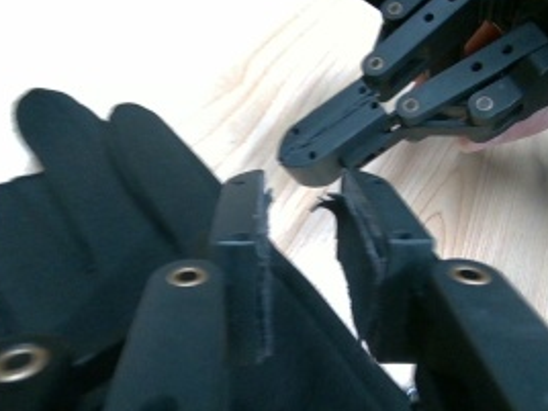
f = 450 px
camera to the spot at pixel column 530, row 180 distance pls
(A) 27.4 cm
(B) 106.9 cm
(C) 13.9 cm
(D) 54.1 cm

A

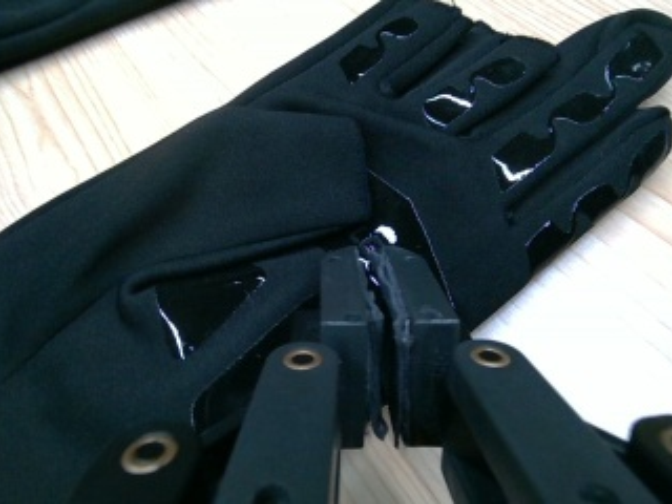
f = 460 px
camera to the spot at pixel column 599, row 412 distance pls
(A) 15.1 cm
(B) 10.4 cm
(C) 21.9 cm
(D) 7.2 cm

B

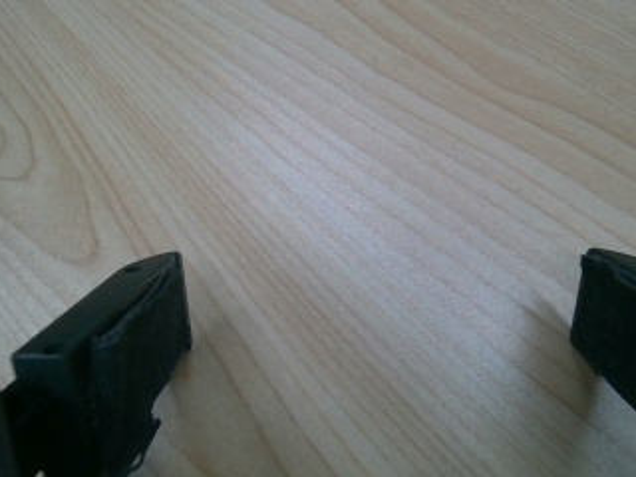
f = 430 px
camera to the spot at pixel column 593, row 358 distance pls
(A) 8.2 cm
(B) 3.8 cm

A

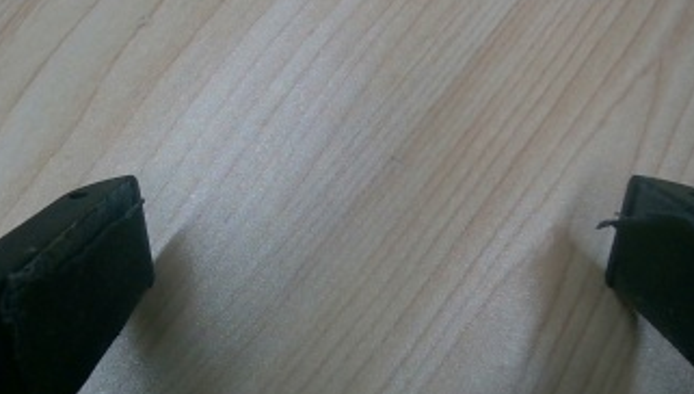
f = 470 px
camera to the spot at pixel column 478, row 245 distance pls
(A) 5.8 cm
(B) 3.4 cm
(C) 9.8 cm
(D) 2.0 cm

C

